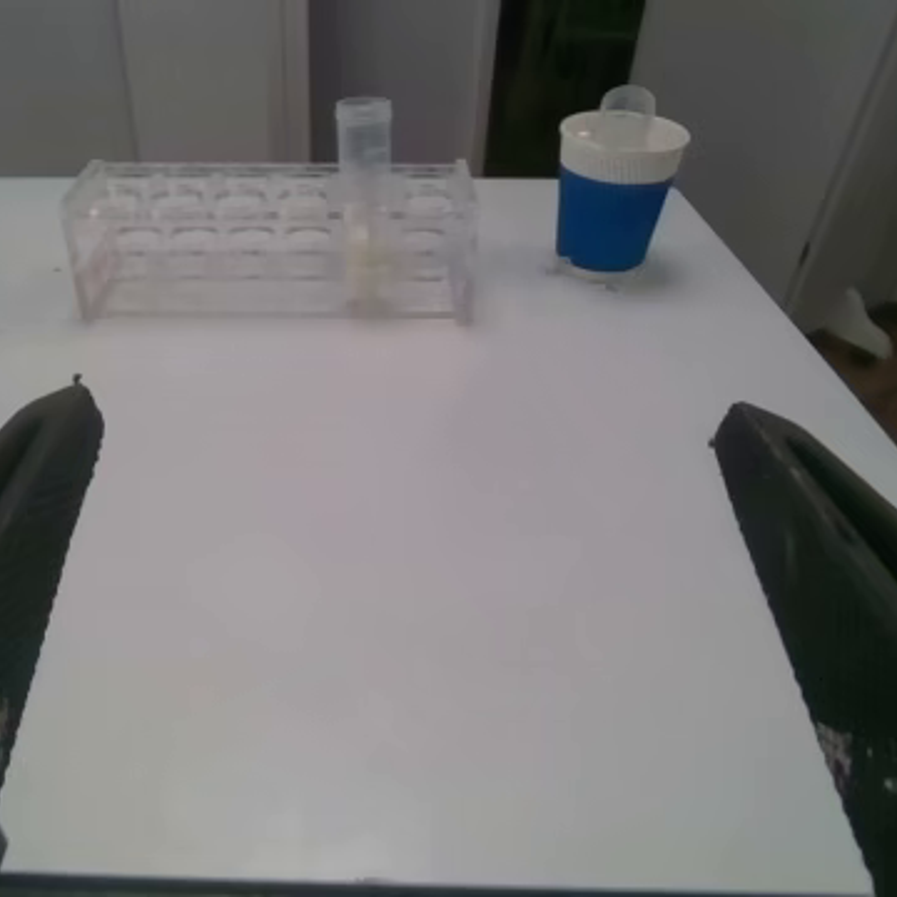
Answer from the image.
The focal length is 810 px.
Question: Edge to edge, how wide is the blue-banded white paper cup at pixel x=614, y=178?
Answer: ~6.5 cm

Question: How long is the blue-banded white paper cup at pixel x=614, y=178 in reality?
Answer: ~9.5 cm

